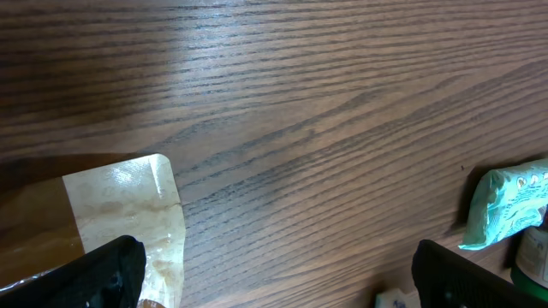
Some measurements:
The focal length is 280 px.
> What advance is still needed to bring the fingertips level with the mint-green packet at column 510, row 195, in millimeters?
The mint-green packet at column 510, row 195: 118mm.
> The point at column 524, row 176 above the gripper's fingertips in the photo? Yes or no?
Yes.
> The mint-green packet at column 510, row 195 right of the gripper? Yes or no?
Yes.
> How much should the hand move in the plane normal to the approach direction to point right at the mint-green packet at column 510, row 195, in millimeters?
Shift 195mm to the right and 58mm down.
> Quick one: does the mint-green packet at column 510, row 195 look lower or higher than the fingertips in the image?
The mint-green packet at column 510, row 195 is higher in the image.
